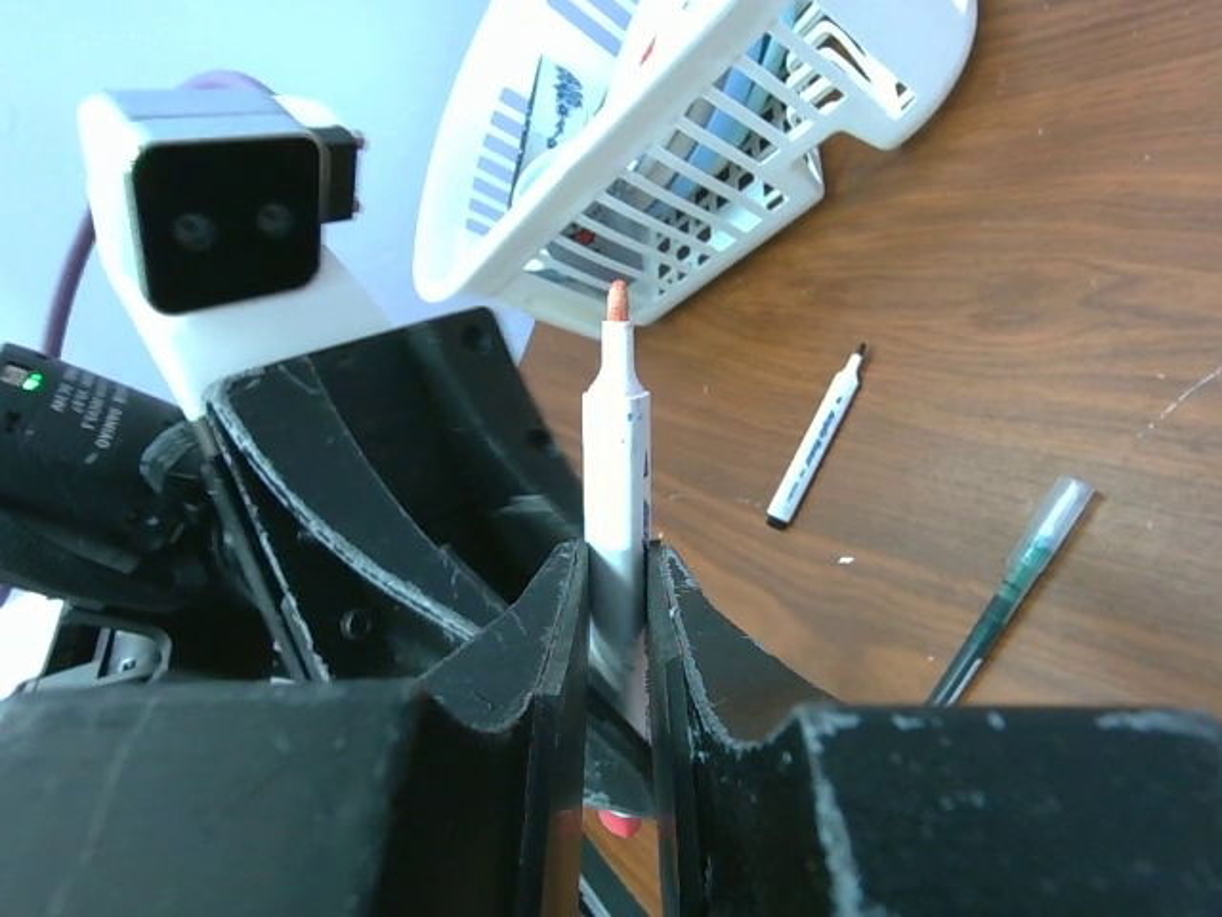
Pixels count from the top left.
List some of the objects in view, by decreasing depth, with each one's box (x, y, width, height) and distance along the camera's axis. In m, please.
- white plastic basket: [414, 0, 562, 336], 0.417 m
- green pen: [928, 476, 166, 231], 0.300 m

